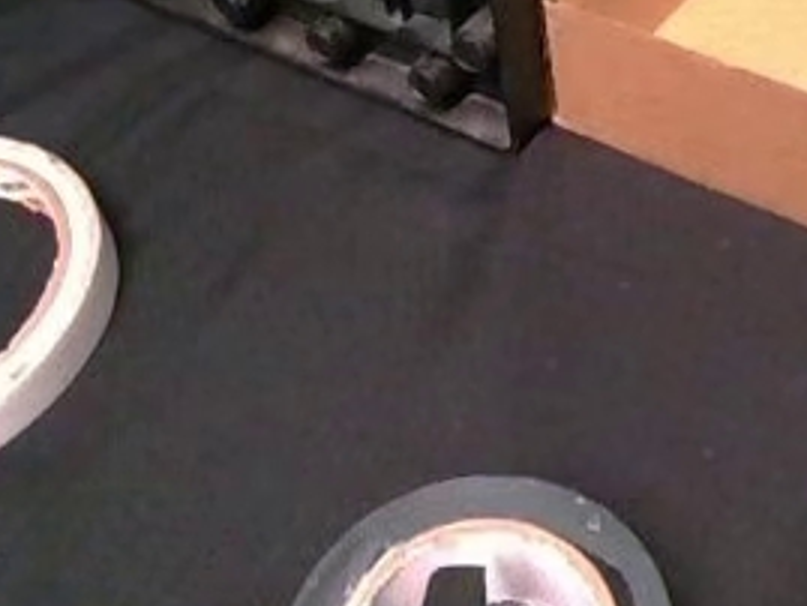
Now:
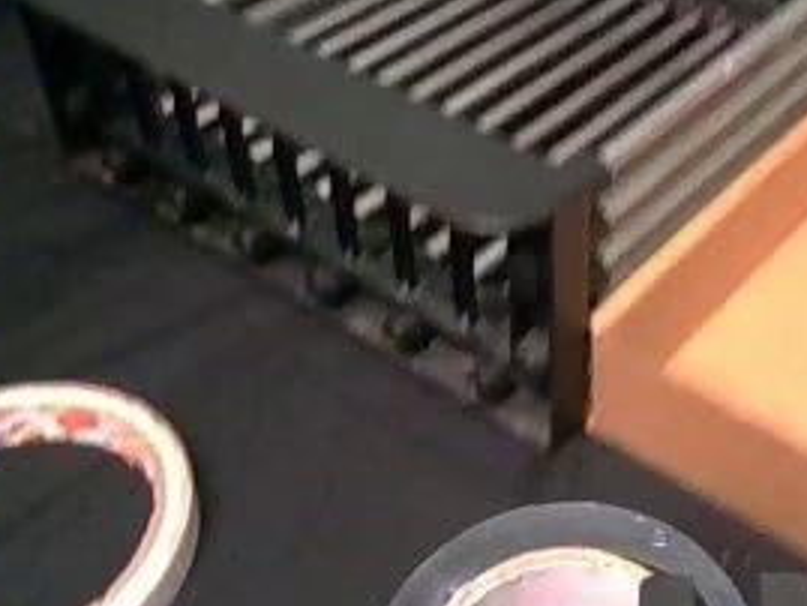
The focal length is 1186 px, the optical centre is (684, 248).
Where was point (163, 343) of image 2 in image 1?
[60, 87]
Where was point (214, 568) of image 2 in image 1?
[139, 312]
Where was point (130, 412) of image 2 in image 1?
[23, 157]
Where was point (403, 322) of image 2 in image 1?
[329, 27]
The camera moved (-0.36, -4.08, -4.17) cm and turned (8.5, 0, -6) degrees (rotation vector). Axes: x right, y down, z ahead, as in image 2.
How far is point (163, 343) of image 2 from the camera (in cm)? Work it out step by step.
In image 1: (60, 87)
Lens distortion: small
Corrected for the turn = (60, 87) rotated by (-8.5, 0, 6) degrees = (79, 200)
Parallax in y = 200 - 343 = -143 px
Pixels from centre = 200 - 248 = -48 px
Depth = (focal length * move down - pixels from centre * move ahead) / parallax = (1186 * (-4.08) - (-48) * (-4.17)) / (-143) = (-4838.88 - 200.16) / (-143) = -5039.04 / (-143) = 35.2 cm
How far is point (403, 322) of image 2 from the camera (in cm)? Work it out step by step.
In image 1: (329, 27)
Lens distortion: small
Corrected for the turn = (329, 27) rotated by (-8.5, 0, 6) degrees = (351, 170)
Parallax in y = 170 - 322 = -152 px
Pixels from centre = 170 - 248 = -78 px
Depth = (focal length * move down - pixels from centre * move ahead) / parallax = (1186 * (-4.08) - (-78) * (-4.17)) / (-152) = (-4838.88 - 325.26) / (-152) = -5164.14 / (-152) = 34.0 cm
